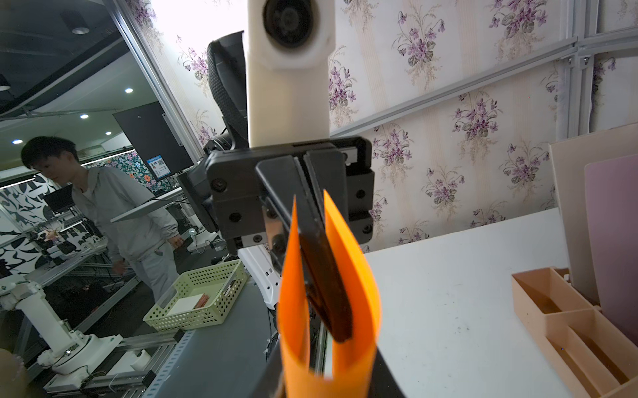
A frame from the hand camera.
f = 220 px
Point to any paper. Return JSON.

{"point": [359, 310]}

